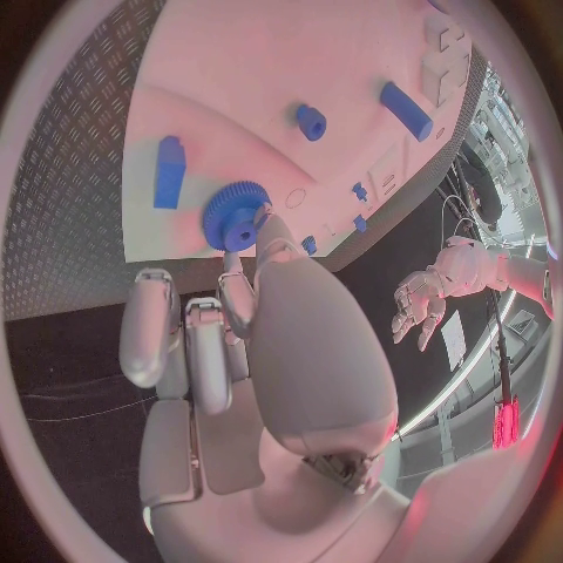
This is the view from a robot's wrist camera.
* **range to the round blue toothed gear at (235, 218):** 111 mm.
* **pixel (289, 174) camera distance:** 121 mm.
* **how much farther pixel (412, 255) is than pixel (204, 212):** 596 mm.
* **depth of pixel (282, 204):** 152 mm.
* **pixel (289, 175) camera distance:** 123 mm.
